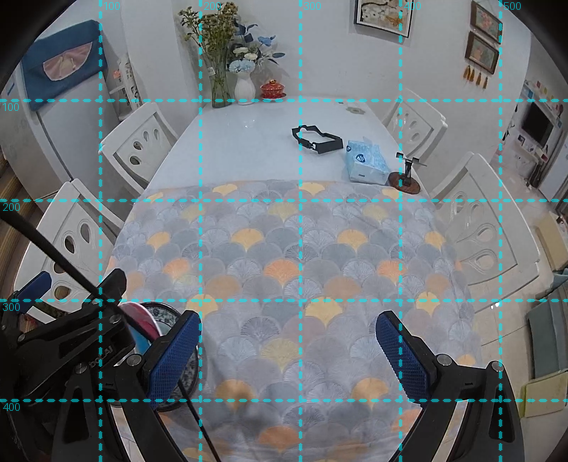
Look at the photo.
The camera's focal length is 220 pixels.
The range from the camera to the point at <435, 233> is 39.3 cm.
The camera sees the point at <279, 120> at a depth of 68.7 cm.
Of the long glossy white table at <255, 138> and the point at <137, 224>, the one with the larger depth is the long glossy white table at <255, 138>.
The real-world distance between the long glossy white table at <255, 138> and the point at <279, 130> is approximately 9.2 cm.
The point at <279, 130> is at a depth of 64.0 cm.
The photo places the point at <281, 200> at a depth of 44.0 cm.
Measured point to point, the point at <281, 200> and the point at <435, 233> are 34.1 cm apart.
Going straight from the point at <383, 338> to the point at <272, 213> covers 35.4 cm.
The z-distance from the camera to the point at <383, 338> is 10.1 cm.
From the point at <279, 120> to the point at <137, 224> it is 59.0 cm.
